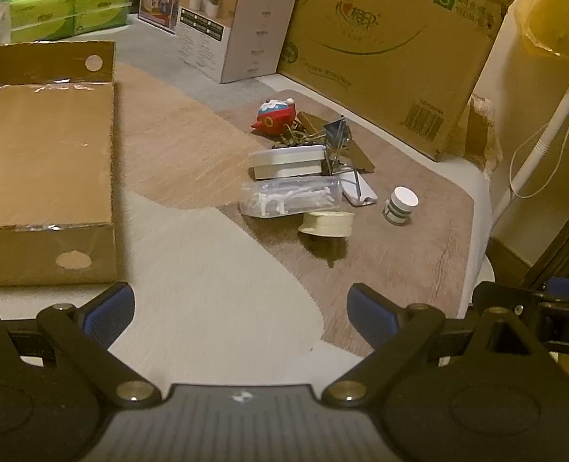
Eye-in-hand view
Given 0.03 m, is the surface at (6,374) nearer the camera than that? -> No.
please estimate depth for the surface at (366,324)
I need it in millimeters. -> 124 mm.
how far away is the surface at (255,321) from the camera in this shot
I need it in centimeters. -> 27.1 cm.
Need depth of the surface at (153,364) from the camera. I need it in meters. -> 0.223 m.
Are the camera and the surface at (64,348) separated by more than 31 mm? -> Yes.
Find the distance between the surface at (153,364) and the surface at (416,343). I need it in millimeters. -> 196 mm.
